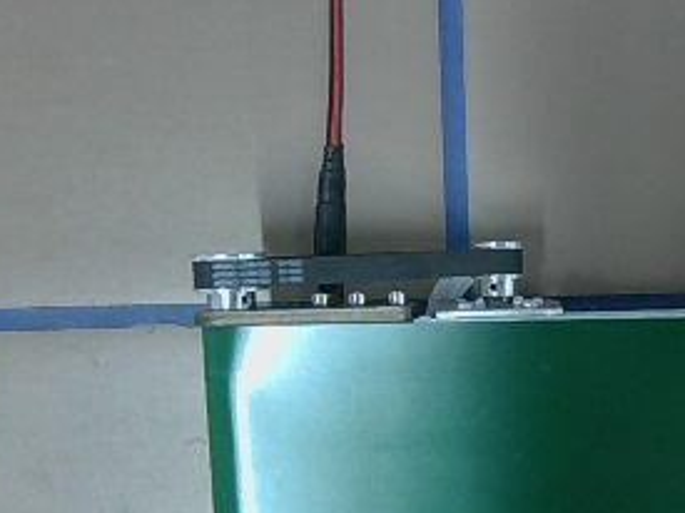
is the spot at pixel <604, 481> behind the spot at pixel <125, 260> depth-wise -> No
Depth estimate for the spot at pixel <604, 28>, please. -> 0.484 m
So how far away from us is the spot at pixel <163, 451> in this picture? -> 0.518 m
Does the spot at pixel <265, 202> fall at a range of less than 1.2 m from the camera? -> Yes
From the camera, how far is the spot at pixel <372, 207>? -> 0.500 m
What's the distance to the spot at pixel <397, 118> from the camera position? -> 0.497 m
